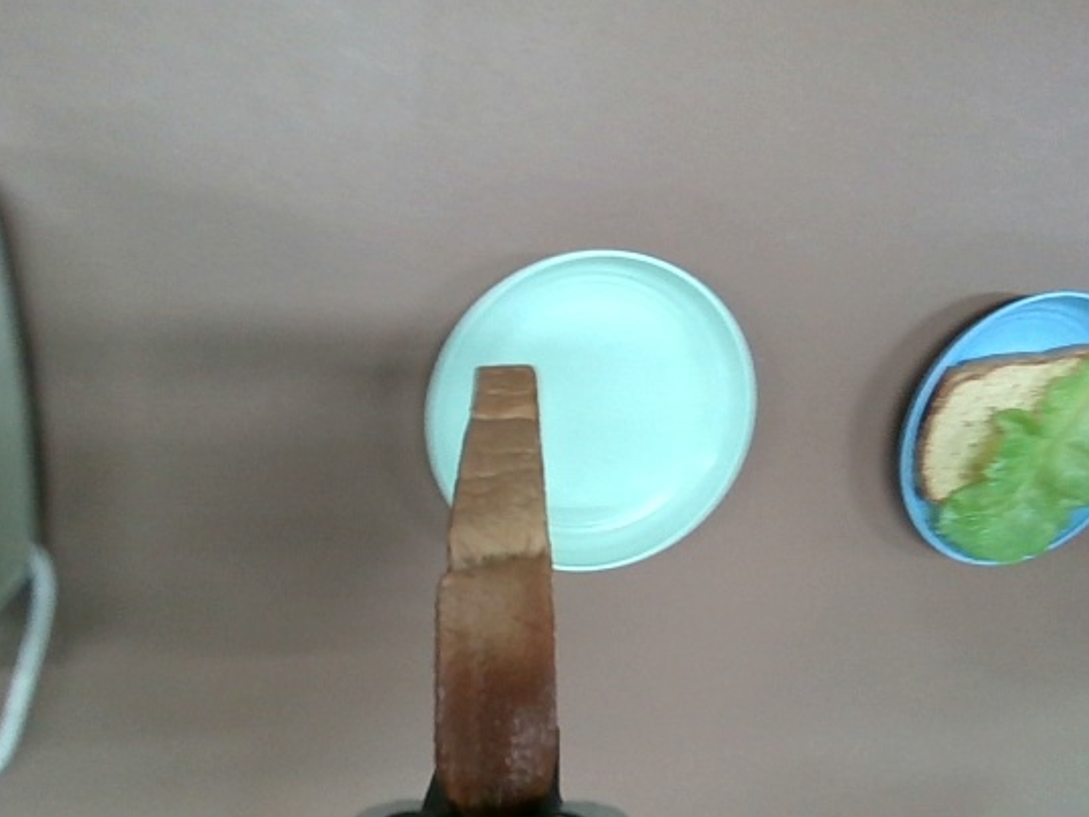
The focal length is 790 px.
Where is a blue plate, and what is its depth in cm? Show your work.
Pixel: (639, 356)
Edge pixels: (462, 320), (728, 485)
Span in pixels = √((728 − 462)² + (485 − 320)²) = 313 px
True span ≈ 20.1 cm
Depth = focal length × true span / span in pixels = 790 × 20.1 / 313 = 50.7 cm
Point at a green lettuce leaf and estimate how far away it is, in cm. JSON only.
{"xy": [1049, 468], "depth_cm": 54.0}
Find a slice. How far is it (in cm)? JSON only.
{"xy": [980, 387], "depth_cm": 51.4}
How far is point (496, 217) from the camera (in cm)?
43.8
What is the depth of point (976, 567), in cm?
60.1
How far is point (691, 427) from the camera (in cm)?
50.3
